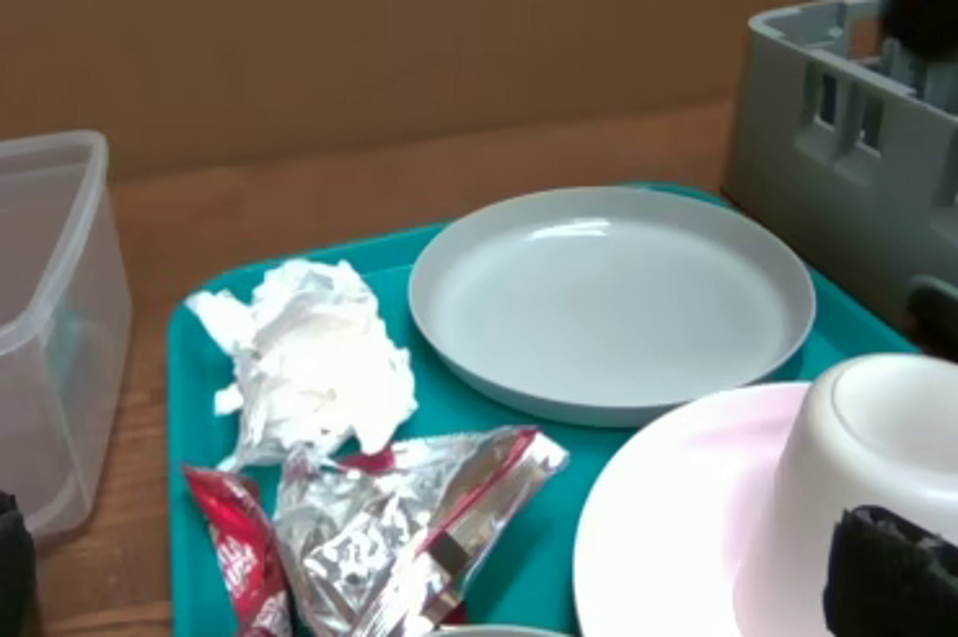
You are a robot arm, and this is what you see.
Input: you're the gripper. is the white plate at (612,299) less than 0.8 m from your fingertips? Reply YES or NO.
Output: YES.
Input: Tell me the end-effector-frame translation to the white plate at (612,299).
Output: Measured from the fingertips in the gripper's frame, the white plate at (612,299) lies 0.088 m right, 0.138 m down and 0.293 m forward.
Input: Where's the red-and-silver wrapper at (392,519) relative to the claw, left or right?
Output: Easy: left.
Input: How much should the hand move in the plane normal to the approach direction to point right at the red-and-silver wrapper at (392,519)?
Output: The gripper should go 0.013 m left and 0.130 m down.
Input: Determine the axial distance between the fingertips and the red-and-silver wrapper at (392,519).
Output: Estimated 0.136 m.
